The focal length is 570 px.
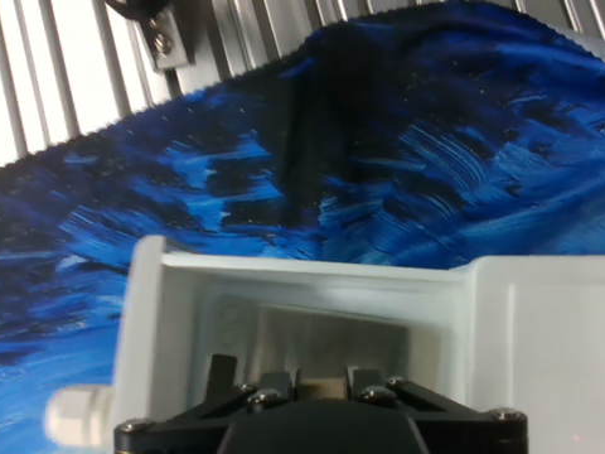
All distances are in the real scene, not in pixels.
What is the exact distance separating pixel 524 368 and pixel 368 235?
0.215 metres

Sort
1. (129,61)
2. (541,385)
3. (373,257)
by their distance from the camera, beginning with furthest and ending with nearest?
(129,61)
(373,257)
(541,385)

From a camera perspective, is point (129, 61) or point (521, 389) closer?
point (521, 389)

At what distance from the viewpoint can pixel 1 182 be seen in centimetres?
48.5

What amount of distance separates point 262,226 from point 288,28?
0.599 ft

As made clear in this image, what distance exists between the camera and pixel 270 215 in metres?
0.468

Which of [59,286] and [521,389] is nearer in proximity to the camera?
[521,389]

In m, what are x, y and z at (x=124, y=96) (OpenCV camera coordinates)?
(-0.153, -0.113, 0.500)

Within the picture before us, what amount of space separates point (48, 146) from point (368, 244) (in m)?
0.280

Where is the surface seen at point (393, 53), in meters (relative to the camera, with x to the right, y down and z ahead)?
(0.079, -0.150, 0.490)

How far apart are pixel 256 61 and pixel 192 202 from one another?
0.139 metres

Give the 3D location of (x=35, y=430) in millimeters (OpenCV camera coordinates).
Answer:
(-202, 154, 447)

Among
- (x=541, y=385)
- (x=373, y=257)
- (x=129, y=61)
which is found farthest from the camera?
(x=129, y=61)

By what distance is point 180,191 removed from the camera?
476 millimetres

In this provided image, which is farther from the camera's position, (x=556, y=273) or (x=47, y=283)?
(x=47, y=283)

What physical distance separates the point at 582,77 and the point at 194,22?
1.110 feet

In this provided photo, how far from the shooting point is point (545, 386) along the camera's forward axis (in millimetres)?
271

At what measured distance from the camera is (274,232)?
1.525 ft

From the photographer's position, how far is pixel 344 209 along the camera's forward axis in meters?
0.468

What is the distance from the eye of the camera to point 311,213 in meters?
0.465

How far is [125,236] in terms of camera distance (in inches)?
18.47

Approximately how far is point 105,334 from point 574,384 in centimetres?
34.0

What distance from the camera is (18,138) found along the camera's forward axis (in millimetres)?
497
